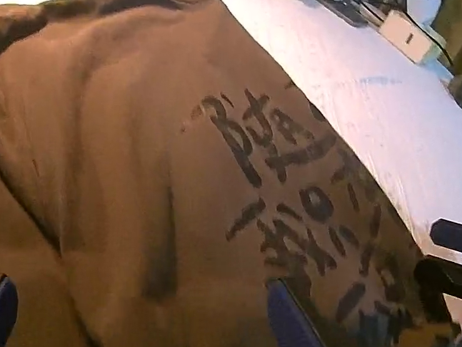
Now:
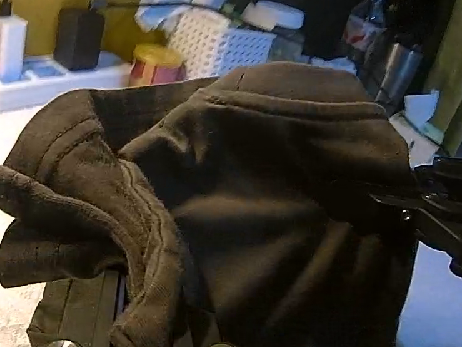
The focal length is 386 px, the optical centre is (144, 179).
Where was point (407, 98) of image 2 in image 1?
out of view
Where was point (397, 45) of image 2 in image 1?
out of view
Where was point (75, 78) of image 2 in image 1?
out of view
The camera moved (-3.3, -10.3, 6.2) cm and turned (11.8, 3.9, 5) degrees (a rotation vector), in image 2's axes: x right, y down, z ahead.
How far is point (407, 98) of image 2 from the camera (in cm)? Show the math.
Same point in image 1: out of view, so can't triangulate
Depth by eye ≈ 47.9 cm
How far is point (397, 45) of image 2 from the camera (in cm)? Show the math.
Same point in image 1: out of view, so can't triangulate
Depth by eye ≈ 53.0 cm
